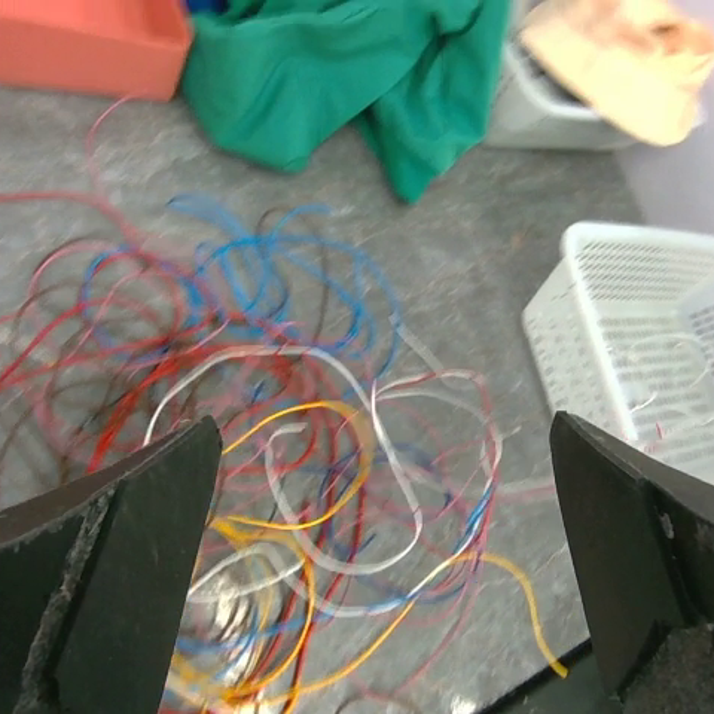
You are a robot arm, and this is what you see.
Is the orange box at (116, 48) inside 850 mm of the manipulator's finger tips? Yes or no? yes
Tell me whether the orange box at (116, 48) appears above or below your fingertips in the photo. above
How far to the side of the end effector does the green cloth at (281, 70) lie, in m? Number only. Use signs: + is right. -0.080
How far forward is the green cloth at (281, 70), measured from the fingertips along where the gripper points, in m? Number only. 0.369
